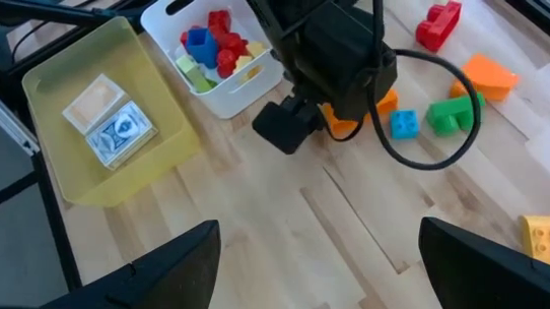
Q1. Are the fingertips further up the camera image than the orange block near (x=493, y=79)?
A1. No.

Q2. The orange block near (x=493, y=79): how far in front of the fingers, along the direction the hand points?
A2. Still 33.1 centimetres.

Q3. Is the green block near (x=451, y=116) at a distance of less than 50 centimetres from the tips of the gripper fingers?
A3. Yes.

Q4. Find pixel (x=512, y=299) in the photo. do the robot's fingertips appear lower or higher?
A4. The robot's fingertips are higher in the photo.

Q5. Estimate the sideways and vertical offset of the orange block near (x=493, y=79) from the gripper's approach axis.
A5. Move 23.5 centimetres right and 2.9 centimetres up.

